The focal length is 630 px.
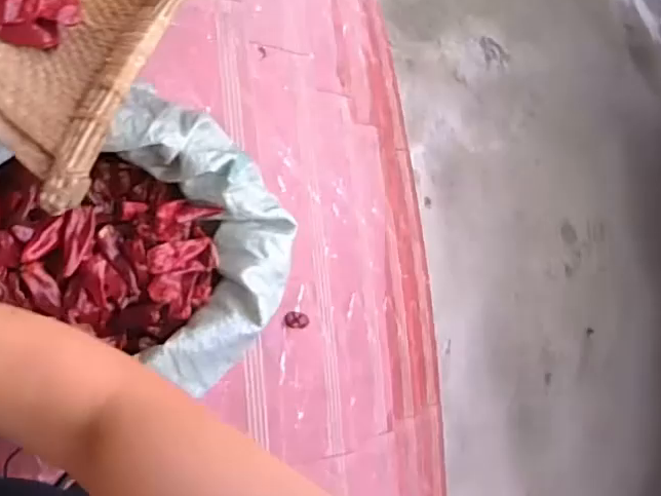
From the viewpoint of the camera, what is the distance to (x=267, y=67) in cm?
148.9

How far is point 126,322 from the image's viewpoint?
2.435 feet

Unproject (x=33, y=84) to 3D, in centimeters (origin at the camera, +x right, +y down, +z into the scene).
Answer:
(-25.0, -13.6, 48.2)

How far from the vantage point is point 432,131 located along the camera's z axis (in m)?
2.931

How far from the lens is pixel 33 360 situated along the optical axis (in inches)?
10.82

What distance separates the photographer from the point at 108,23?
1.814 feet

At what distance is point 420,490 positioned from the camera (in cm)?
200.8

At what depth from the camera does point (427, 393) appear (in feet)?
7.285

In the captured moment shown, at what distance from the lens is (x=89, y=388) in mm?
282

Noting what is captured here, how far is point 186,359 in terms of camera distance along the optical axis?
724 mm
